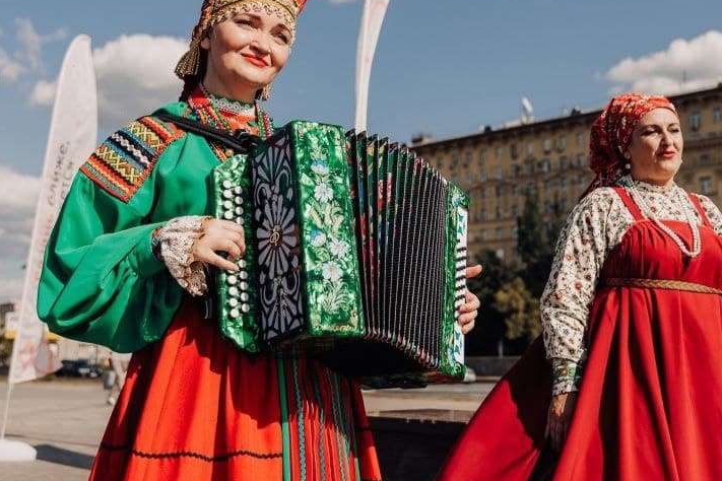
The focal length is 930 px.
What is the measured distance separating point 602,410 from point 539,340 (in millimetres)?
513

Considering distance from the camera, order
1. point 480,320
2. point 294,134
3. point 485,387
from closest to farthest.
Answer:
point 294,134, point 485,387, point 480,320

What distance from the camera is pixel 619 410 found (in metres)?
3.34

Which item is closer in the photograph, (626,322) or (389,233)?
(389,233)

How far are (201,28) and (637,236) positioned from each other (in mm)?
1910

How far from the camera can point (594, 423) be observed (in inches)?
133

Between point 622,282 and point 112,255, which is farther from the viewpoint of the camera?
point 622,282

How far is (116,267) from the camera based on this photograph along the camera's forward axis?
2.24m

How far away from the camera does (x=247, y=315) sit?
211cm

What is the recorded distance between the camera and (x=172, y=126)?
97.5 inches

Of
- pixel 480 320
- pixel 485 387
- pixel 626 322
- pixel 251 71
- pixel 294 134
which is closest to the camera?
pixel 294 134

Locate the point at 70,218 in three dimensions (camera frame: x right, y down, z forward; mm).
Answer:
(-732, -56, 2362)

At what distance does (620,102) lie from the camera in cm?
394

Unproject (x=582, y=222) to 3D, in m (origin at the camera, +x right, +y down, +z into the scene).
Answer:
(0.89, -0.07, 3.76)

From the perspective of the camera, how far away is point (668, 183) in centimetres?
390

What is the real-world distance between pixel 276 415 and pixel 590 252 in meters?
1.88

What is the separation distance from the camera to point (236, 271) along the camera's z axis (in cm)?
212

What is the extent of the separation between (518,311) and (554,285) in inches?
2191

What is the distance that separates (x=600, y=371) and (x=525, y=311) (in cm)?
5600

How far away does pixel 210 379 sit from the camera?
2222 millimetres

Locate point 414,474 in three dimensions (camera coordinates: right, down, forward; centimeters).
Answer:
(32, 137, 555)

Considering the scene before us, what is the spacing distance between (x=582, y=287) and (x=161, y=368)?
6.50 ft

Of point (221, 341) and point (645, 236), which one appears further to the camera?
point (645, 236)
